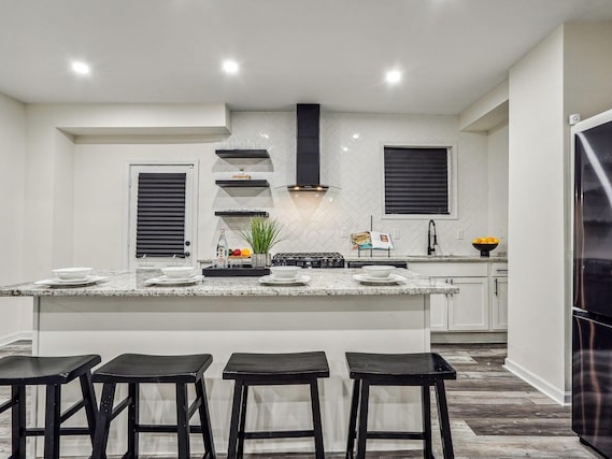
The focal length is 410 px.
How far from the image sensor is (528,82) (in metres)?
3.28

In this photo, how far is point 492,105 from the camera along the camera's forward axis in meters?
4.11

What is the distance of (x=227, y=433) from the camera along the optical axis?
2125 millimetres

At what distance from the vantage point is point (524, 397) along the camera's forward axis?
9.67 feet

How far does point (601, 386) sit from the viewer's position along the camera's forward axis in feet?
6.51

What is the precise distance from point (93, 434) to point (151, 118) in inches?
139

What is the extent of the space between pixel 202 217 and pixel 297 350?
127 inches

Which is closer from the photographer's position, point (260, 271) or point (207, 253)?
point (260, 271)

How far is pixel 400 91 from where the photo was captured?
13.9 ft

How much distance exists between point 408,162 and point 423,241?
994 mm

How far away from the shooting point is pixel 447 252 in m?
4.94

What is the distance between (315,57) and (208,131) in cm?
191

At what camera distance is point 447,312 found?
14.1ft

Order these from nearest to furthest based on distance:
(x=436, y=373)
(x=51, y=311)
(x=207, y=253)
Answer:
1. (x=436, y=373)
2. (x=51, y=311)
3. (x=207, y=253)

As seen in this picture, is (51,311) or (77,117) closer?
(51,311)

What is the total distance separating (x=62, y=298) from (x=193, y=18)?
1.99 m

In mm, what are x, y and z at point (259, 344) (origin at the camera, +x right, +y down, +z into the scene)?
(-236, 589, 2080)

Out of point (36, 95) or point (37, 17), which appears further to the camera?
point (36, 95)

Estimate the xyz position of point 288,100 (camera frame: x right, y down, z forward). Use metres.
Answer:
(-0.19, -1.45, 4.54)

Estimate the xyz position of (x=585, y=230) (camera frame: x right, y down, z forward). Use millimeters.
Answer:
(1462, 5, 2084)

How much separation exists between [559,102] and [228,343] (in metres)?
2.77

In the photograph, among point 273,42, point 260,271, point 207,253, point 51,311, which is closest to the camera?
point 51,311

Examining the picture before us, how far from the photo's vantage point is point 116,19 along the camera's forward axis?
9.30 feet
